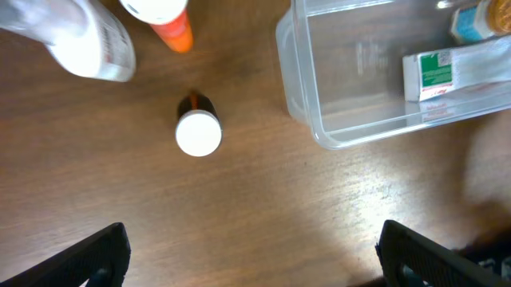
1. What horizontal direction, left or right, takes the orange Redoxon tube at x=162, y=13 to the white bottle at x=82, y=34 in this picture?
left
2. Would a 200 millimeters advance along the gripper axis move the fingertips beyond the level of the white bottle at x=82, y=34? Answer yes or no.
yes
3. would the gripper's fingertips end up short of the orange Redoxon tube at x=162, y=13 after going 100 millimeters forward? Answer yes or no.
no
